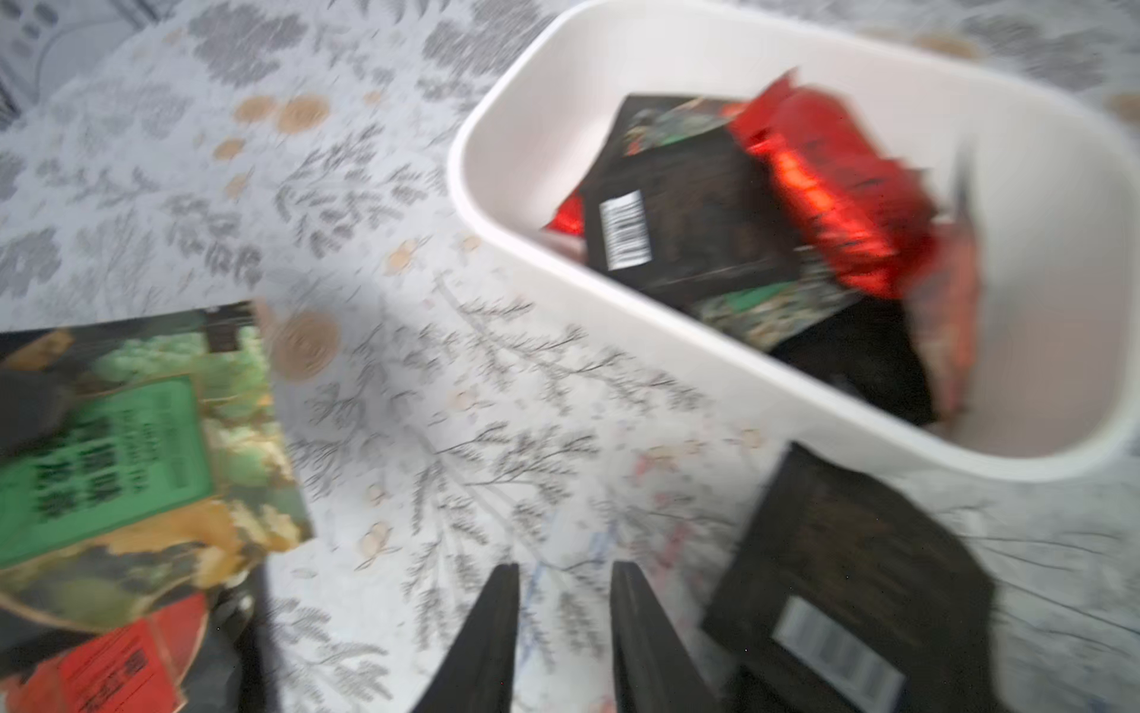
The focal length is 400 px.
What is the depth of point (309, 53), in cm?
31.9
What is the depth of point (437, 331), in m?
0.213
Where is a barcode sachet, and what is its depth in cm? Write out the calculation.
Pixel: (813, 637)
Endpoints: (822, 677), (855, 637)
Apparent span = sqrt((855 - 822)**2 + (677 - 637)**2) = 52 px
True span ~ 1.7 cm
Distance from the camera = focal length * true span / apparent span = 400 * 1.7 / 52 = 13.1 cm
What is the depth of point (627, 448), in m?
0.182
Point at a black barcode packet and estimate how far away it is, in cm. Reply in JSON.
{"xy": [849, 607], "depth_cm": 14.3}
